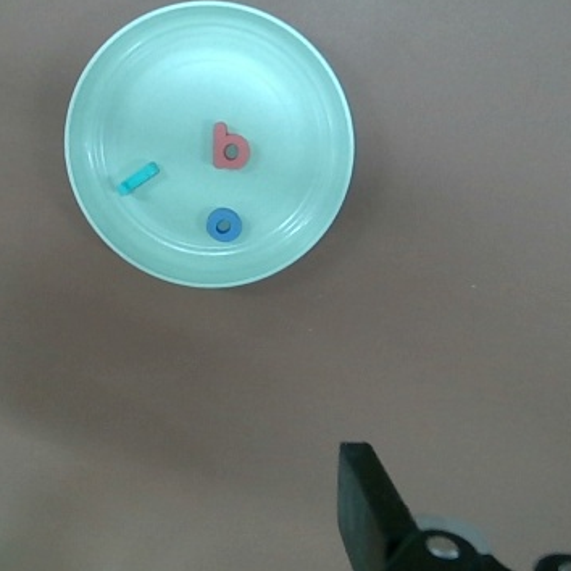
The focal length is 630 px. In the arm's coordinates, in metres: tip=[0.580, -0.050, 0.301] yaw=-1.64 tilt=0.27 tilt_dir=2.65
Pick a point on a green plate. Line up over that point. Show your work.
Green plate: at (195, 66)
Spot straight below the gripper: (228, 167)
Offset right in the image ≈ -0.022 m
Offset up in the image ≈ 0.071 m
Image right, in the arm's axes = (cos(yaw), sin(yaw)) = (cos(-1.64), sin(-1.64)) = (-0.069, -0.998)
Image up, in the arm's axes = (-sin(yaw), cos(yaw)) = (0.998, -0.069)
Move = offset right × image right + offset up × image up = -0.022 × (-0.069, -0.998) + 0.071 × (0.998, -0.069) = (0.072, 0.017) m
Goal = tip + move = (0.580, -0.050) + (0.072, 0.017) = (0.652, -0.033) m
Length of the move = √(0.072² + 0.017²) = 0.074 m
Lined up to begin with (within 0.02 m)? 0.074 ≥ 0.02, so no
